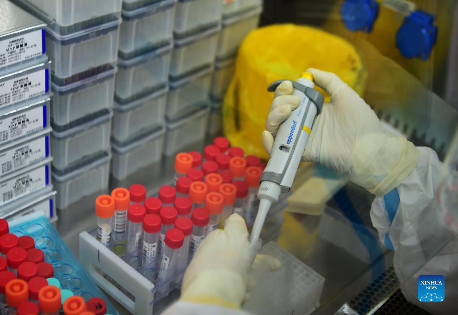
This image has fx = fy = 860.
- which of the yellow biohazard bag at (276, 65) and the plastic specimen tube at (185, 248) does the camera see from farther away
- The yellow biohazard bag.
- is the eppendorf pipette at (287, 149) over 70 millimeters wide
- No.
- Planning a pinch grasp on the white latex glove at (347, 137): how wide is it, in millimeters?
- 91 millimeters.
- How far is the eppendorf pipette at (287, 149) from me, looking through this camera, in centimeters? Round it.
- 100 centimeters.
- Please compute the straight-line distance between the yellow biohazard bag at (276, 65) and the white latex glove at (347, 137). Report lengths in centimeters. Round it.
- 28 centimeters.
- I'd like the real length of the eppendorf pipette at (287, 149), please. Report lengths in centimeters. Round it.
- 22 centimeters.
